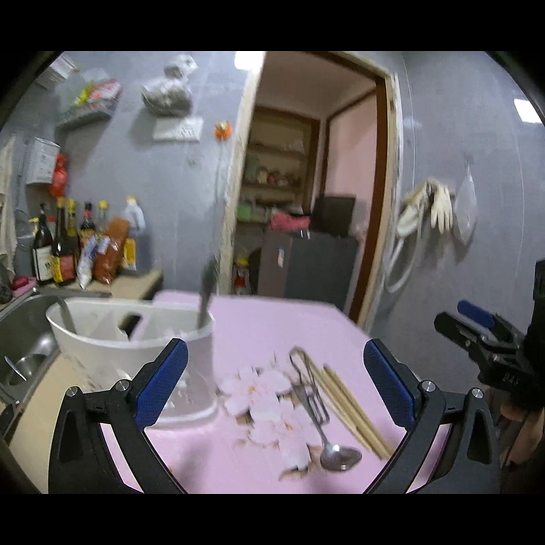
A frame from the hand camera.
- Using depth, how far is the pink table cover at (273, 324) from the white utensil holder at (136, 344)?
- 0.319 m
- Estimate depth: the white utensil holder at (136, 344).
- 0.129 m
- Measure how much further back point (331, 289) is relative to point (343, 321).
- 0.835 m
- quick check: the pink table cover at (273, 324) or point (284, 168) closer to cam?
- The pink table cover at (273, 324)
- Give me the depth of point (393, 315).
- 0.937 m
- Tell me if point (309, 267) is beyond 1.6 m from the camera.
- No
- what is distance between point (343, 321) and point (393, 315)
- 0.636 m
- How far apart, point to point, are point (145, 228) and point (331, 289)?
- 1.119 m
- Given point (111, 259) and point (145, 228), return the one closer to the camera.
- Point (111, 259)
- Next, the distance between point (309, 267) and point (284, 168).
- 1.263 m
